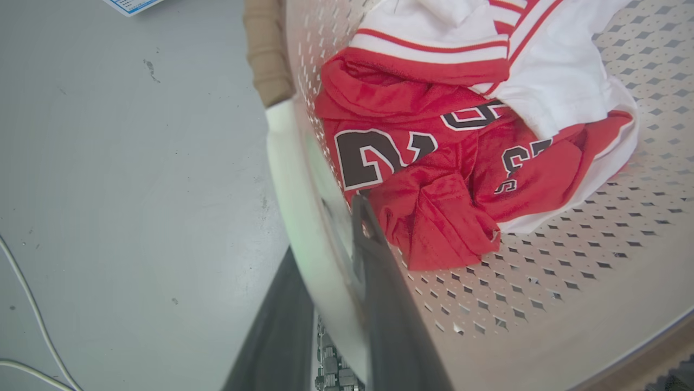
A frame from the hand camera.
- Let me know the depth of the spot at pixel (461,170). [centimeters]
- 25.7 cm
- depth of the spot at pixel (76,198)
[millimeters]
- 438 mm
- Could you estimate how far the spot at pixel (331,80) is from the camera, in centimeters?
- 19.8 cm
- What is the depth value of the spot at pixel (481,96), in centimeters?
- 21.7 cm
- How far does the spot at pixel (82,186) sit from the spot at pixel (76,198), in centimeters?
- 2.5 cm
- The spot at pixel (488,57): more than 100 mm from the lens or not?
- yes
